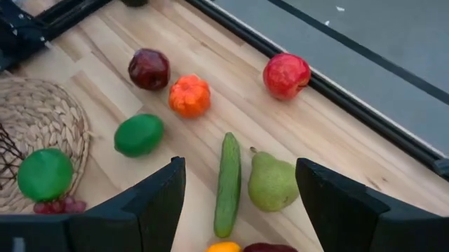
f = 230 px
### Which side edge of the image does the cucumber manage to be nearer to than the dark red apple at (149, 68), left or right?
right

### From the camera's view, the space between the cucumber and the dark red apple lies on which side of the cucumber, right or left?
left

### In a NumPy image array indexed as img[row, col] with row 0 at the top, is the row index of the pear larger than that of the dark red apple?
yes

